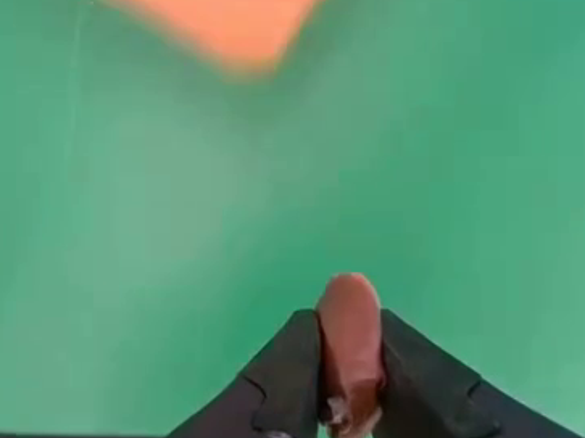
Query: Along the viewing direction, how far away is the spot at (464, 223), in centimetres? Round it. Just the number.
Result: 20
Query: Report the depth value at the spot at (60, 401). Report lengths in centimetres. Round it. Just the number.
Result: 19
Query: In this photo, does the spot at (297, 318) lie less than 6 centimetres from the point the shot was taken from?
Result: no
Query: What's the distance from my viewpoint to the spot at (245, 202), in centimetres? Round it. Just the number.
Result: 19
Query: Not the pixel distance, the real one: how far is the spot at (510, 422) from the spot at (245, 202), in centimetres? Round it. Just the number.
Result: 14
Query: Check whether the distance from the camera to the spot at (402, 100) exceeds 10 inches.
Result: no
